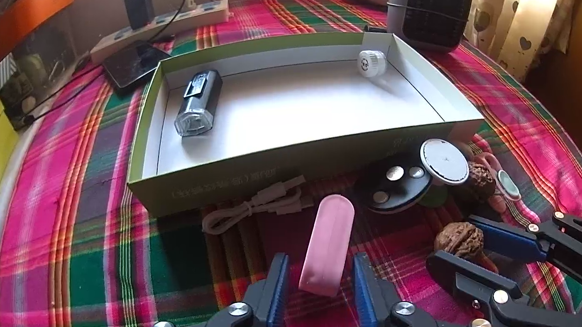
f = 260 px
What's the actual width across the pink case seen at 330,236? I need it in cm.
1.7 centimetres
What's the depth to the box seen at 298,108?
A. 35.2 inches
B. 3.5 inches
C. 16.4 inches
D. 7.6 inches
D
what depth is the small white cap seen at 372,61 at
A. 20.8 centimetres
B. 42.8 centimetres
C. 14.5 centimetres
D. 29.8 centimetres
A
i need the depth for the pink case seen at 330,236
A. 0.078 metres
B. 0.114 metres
B
